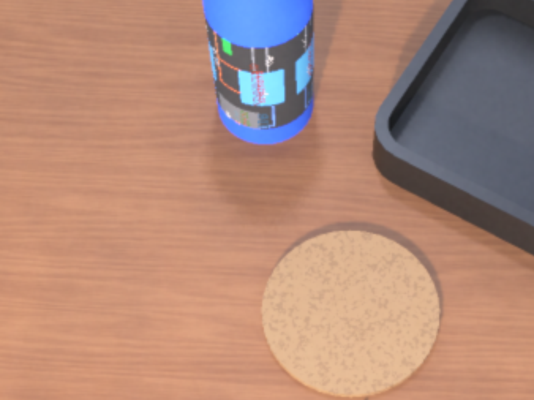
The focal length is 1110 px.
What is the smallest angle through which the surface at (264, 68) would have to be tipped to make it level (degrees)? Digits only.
90

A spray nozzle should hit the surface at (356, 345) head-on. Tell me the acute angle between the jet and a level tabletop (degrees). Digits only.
90

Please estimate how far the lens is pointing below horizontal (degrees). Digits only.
61

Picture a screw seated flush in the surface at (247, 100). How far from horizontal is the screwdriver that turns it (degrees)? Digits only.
0

